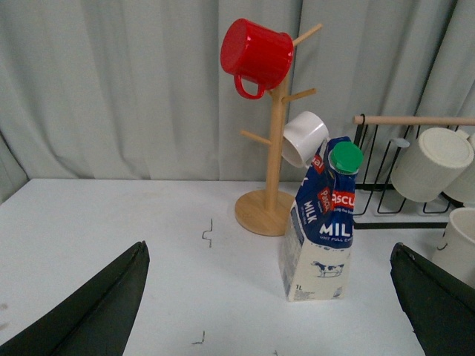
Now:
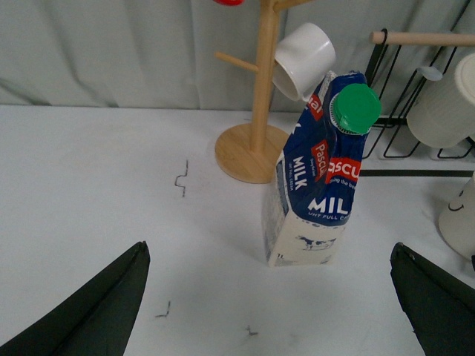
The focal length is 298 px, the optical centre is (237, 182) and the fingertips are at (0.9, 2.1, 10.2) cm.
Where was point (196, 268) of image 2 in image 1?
[225, 304]
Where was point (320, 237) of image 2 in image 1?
[331, 261]
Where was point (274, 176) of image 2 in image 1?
[289, 223]
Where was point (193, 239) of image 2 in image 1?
[221, 281]
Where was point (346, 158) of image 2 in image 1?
[343, 191]
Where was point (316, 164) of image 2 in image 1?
[322, 204]
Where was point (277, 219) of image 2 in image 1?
[295, 251]
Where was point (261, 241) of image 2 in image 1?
[280, 281]
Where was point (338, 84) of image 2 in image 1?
[333, 143]
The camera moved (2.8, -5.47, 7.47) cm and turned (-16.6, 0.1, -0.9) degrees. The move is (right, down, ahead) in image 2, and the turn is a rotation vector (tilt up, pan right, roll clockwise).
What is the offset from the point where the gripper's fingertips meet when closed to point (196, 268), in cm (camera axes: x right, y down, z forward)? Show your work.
In image 1: (225, 304)
Lens distortion: small
Without the rotation = (225, 304) rotated by (16.6, -0.1, 0.9) degrees = (224, 211)
Disparity in y = 211 - 268 = -57 px
Pixels from centre = 211 - 182 = 29 px
Depth = (focal length × move down - pixels from centre × move ahead) / disparity = (298 × (-5.47) - 29 × 7.47) / (-57) = (-1630.06 - 216.63) / (-57) = -1846.69 / (-57) = 32.4 cm
Right of the camera = (x - centre x) × depth / focal length = (196 - 237) × 32.4 / 298 = -4.5 cm
Down from the camera = (y - centre y) × depth / focal length = (268 - 182) × 32.4 / 298 = 9.4 cm
Offset = (right, down, depth) - fingertips = (-4.5, 9.4, 32.4) - (0.9, 2.1, 10.2) = (-5.4, 7.3, 22.2) cm
Would the fingertips close on that exact spot? no
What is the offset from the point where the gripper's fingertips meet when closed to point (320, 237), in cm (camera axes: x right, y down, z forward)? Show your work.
In image 1: (331, 261)
Lens distortion: small
Without the rotation = (331, 261) rotated by (16.6, -0.1, 0.9) degrees = (327, 174)
Disparity in y = 174 - 237 = -63 px
Pixels from centre = 174 - 182 = -8 px
Depth = (focal length × move down - pixels from centre × move ahead) / disparity = (298 × (-5.47) - (-8) × 7.47) / (-63) = (-1630.06 - (-59.76)) / (-63) = -1570.3 / (-63) = 24.9 cm
Right of the camera = (x - centre x) × depth / focal length = (320 - 237) × 24.9 / 298 = 6.9 cm
Down from the camera = (y - centre y) × depth / focal length = (237 - 182) × 24.9 / 298 = 4.6 cm
Offset = (right, down, depth) - fingertips = (6.9, 4.6, 24.9) - (0.9, 2.1, 10.2) = (6.0, 2.5, 14.7) cm
Would the fingertips close on that exact spot? no
